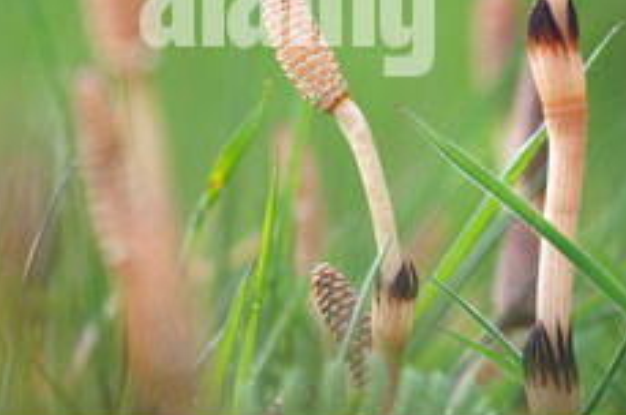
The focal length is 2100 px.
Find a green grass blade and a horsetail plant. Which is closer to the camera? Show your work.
Green grass blade: pixel (490, 208), depth ≈ 36.1 cm
Horsetail plant: pixel (548, 20), depth ≈ 32.8 cm
Depths: 32.8 < 36.1
Closer to the camera: horsetail plant
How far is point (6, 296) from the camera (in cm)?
37.4
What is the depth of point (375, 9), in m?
0.44
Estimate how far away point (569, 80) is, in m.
0.33
